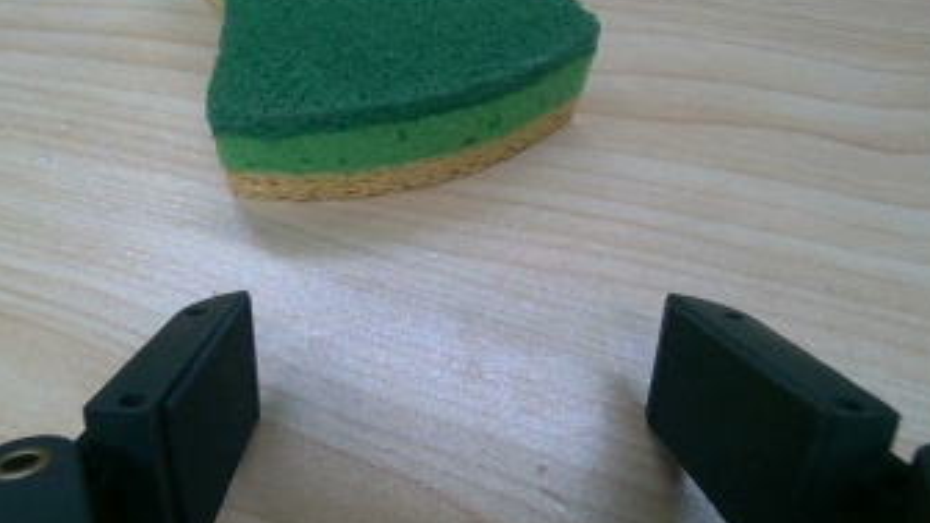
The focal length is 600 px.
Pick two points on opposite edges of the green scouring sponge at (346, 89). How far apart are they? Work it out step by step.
Real size ~ 7.6 cm
Edges: (211, 89), (579, 89)
Size in the image = 579 - 211 = 368 px
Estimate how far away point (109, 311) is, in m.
0.117
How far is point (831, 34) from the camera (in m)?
0.158
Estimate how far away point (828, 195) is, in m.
0.133
